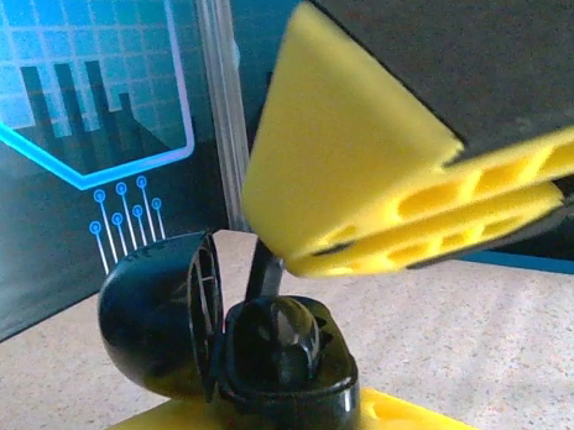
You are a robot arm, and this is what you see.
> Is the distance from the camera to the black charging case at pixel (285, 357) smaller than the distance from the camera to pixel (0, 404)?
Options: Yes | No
Yes
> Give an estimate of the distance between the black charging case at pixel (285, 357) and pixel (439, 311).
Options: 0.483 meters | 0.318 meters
0.483 meters
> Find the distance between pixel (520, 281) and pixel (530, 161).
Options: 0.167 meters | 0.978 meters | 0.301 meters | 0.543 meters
0.543 meters
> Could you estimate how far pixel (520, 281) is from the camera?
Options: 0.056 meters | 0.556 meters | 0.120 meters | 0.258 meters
0.556 meters
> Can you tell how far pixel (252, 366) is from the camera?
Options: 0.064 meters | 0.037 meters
0.064 meters
